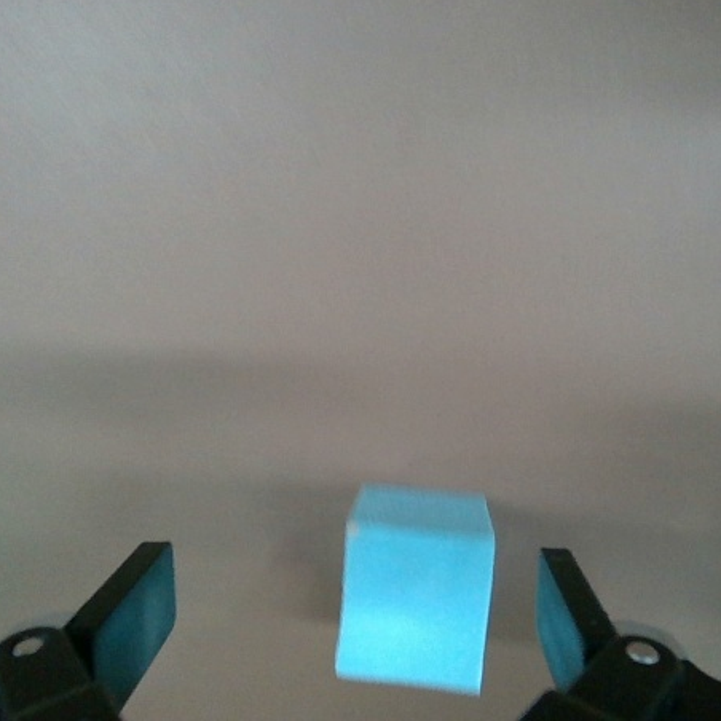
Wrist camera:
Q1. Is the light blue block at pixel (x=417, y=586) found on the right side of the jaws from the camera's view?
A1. Yes

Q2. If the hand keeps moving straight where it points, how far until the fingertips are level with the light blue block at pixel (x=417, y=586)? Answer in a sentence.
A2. The remaining forward travel before the fingers are even with the light blue block at pixel (x=417, y=586) is 0.07 meters.

